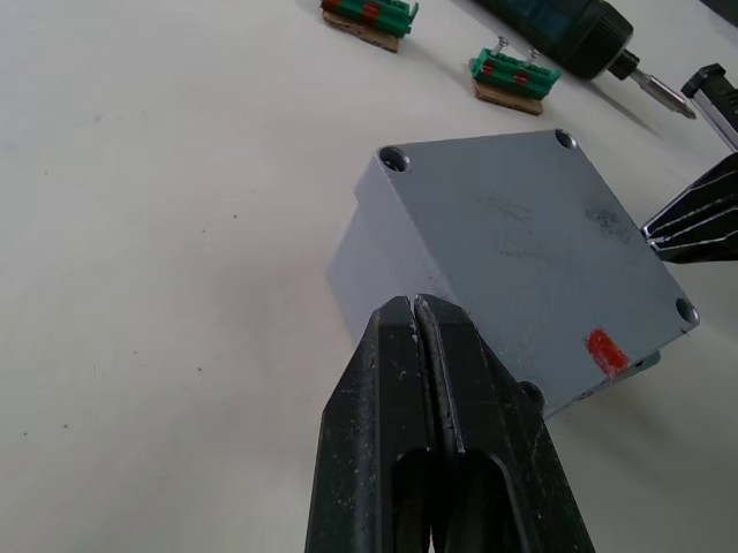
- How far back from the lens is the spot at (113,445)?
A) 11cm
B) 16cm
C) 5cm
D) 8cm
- A)
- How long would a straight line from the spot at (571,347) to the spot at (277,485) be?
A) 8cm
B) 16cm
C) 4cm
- A)
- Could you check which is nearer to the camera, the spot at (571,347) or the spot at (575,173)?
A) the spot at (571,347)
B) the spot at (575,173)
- A)
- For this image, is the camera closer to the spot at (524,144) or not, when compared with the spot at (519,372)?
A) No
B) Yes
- A)
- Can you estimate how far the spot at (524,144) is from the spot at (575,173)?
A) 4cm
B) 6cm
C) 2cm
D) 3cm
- C)
